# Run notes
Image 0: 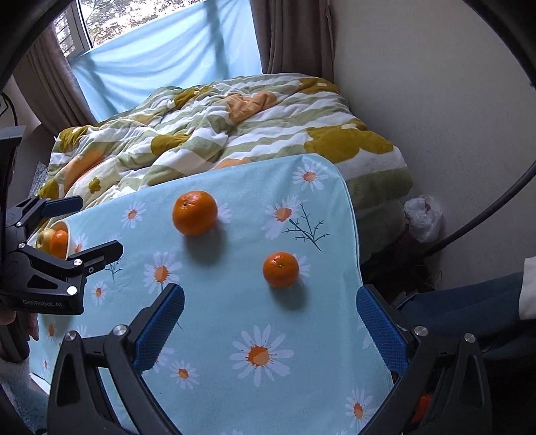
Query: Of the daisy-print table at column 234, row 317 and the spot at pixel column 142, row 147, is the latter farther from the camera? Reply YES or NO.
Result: YES.
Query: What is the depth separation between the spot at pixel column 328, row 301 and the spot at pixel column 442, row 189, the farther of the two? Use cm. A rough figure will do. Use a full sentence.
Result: Behind the spot at pixel column 328, row 301, at a greater camera distance, sits the spot at pixel column 442, row 189, by 26 centimeters.
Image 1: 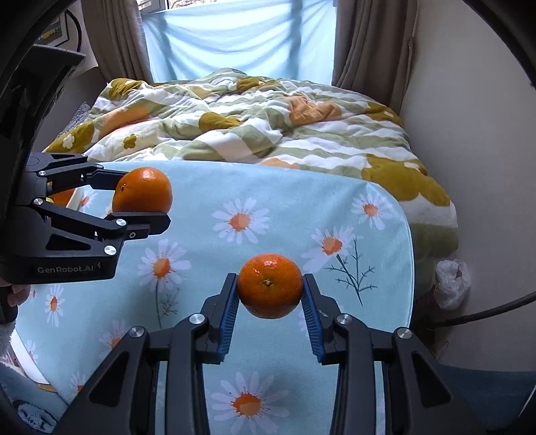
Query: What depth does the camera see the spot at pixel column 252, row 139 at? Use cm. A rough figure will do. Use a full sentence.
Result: From the viewpoint of this photo, the spot at pixel column 252, row 139 is 52 centimeters away.
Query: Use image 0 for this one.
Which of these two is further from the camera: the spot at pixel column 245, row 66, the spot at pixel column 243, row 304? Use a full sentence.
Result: Between the spot at pixel column 245, row 66 and the spot at pixel column 243, row 304, the greater distance from the camera belongs to the spot at pixel column 245, row 66.
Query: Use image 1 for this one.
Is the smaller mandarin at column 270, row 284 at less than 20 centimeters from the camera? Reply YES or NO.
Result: YES.
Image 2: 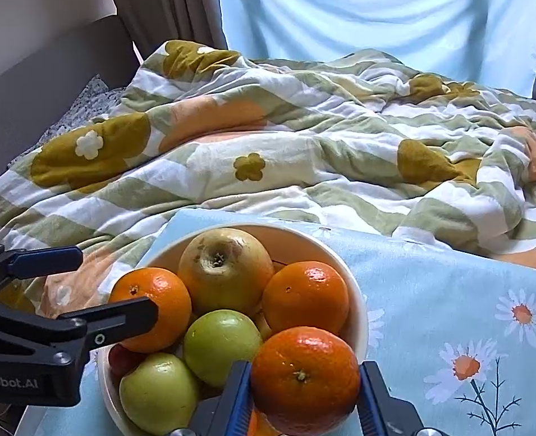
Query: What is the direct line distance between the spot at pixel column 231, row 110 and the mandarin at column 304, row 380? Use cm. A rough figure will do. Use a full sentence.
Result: As the crow flies, the spot at pixel column 231, row 110 to the mandarin at column 304, row 380 is 78 centimeters.
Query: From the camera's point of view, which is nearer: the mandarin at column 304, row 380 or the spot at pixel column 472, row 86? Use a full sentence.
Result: In the comparison between the mandarin at column 304, row 380 and the spot at pixel column 472, row 86, the closer to the camera is the mandarin at column 304, row 380.
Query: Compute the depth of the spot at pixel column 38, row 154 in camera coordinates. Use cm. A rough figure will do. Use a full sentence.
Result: The photo places the spot at pixel column 38, row 154 at a depth of 75 centimeters.
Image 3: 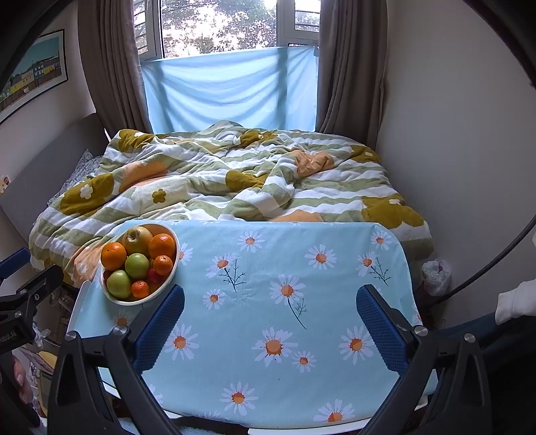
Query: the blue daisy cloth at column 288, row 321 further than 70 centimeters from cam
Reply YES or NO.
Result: NO.
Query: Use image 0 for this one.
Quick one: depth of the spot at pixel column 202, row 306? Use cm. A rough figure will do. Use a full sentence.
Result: The spot at pixel column 202, row 306 has a depth from the camera of 21 centimeters.
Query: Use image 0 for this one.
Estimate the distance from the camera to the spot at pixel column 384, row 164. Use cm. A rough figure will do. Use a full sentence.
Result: From where the picture was taken, the spot at pixel column 384, row 164 is about 39 centimeters away.
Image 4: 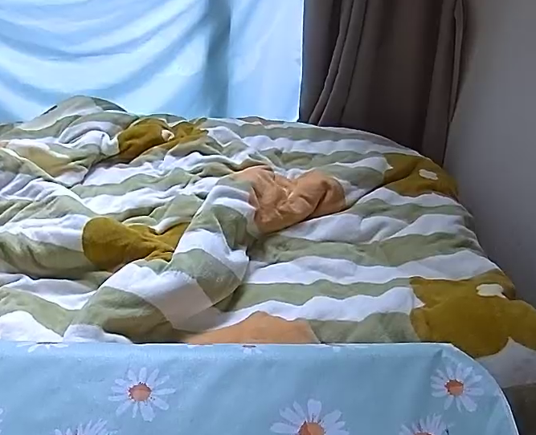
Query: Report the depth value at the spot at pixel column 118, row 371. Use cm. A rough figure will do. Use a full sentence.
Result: The range from the camera to the spot at pixel column 118, row 371 is 40 centimeters.
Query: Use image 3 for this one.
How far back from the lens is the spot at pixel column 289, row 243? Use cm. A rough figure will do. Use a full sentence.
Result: The range from the camera to the spot at pixel column 289, row 243 is 42 centimeters.
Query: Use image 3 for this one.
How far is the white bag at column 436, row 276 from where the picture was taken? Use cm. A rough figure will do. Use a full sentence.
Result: In camera coordinates, the white bag at column 436, row 276 has a depth of 61 centimeters.
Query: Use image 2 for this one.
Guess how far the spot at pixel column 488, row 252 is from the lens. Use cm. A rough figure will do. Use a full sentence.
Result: The photo places the spot at pixel column 488, row 252 at a depth of 47 centimeters.
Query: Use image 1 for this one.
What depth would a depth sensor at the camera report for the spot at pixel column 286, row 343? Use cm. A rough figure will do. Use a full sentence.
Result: The photo places the spot at pixel column 286, row 343 at a depth of 15 centimeters.
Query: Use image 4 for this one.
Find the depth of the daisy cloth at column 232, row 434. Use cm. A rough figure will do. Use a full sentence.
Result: The distance between the camera and the daisy cloth at column 232, row 434 comes out to 36 centimeters.
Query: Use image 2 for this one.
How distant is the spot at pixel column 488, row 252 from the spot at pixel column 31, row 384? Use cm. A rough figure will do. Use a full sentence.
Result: distance from the spot at pixel column 31, row 384 to the spot at pixel column 488, row 252 is roughly 58 centimeters
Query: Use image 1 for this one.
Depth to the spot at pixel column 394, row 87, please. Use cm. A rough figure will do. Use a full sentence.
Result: Looking through the camera, the spot at pixel column 394, row 87 is about 79 centimeters away.
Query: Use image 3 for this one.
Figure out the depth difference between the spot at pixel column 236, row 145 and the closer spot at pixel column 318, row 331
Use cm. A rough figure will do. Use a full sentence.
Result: The distance from the camera to the spot at pixel column 236, row 145 exceeds that to the spot at pixel column 318, row 331 by 80 centimeters.
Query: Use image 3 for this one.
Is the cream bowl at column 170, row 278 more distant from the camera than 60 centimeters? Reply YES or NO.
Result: NO.
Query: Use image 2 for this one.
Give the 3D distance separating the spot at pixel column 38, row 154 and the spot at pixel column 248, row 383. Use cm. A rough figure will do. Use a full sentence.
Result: The 3D distance between the spot at pixel column 38, row 154 and the spot at pixel column 248, row 383 comes to 90 centimeters.
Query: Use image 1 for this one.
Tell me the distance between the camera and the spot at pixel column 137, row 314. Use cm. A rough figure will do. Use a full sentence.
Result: Looking through the camera, the spot at pixel column 137, row 314 is about 16 centimeters away.
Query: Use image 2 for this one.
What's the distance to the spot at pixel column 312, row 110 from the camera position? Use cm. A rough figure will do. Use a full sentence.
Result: In camera coordinates, the spot at pixel column 312, row 110 has a depth of 84 centimeters.
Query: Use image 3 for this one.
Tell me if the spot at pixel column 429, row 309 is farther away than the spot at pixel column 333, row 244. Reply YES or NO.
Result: YES.
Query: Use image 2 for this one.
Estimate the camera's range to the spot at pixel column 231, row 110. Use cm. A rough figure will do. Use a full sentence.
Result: From where the picture was taken, the spot at pixel column 231, row 110 is about 81 centimeters away.
